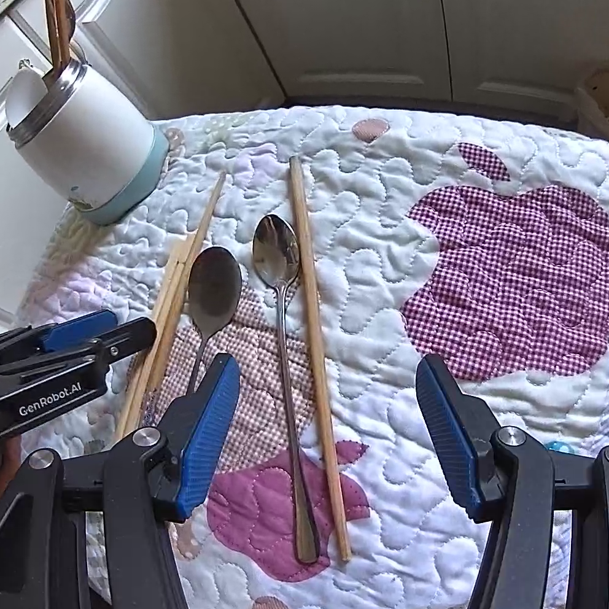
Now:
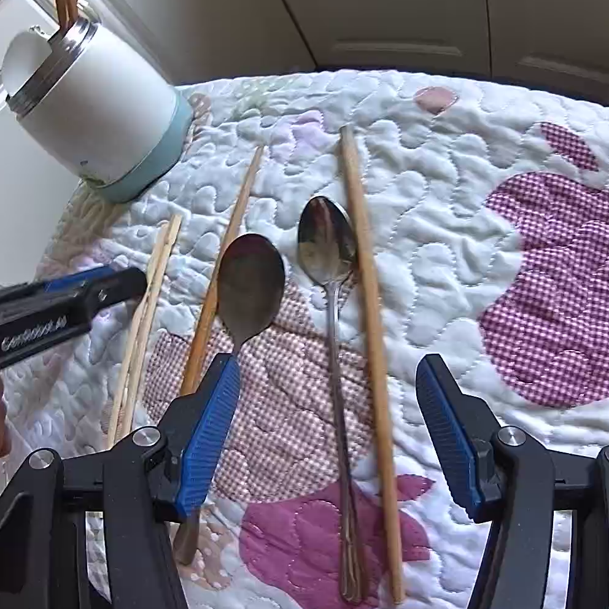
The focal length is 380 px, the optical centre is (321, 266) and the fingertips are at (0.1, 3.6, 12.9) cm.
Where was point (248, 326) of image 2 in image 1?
[213, 323]
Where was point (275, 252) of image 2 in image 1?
[234, 262]
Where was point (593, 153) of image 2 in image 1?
[505, 165]
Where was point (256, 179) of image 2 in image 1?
[220, 202]
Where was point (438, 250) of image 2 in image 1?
[367, 254]
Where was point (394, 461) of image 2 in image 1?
[333, 430]
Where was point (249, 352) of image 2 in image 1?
[214, 344]
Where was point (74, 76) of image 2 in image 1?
[67, 113]
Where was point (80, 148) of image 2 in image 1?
[70, 176]
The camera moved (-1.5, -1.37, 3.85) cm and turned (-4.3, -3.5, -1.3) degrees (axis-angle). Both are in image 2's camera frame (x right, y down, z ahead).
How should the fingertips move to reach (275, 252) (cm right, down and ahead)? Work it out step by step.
Match in image 1: (234, 262)
Lens distortion: small
Corrected for the turn = (234, 262) rotated by (4.3, 3.5, 1.3) degrees = (258, 232)
Shift in y = 232 - 252 = -20 px
Pixels from centre = 232 - 266 = -34 px
Depth = (focal length · move down - pixels from centre · move ahead) / shift = (380 · (-1.37) - (-34) · 3.85) / (-20) = (-520.6 - (-130.9)) / (-20) = -389.7 / (-20) = 19.5 cm
Right of the camera = (x - centre x) · depth / focal length = (275 - 321) · 19.5 / 380 = -2.4 cm
Down from the camera = (y - centre y) · depth / focal length = (252 - 266) · 19.5 / 380 = -0.7 cm
Offset = (right, down, depth) - fingertips = (-2.4, -0.7, 19.5) - (0.1, 3.6, 12.9) = (-2.5, -4.3, 6.6) cm
Between the fingers? no
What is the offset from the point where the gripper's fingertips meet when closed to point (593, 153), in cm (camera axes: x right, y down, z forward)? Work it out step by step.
Match in image 1: (505, 165)
Lens distortion: too large to triangulate
Depth by eye ≈ 14.8 cm
Right of the camera ≈ 13.6 cm
Down from the camera ≈ -5.7 cm
Offset = (right, down, depth) - fingertips = (13.6, -5.7, 14.8) - (0.1, 3.6, 12.9) = (13.5, -9.3, 1.9) cm
Between the fingers? no
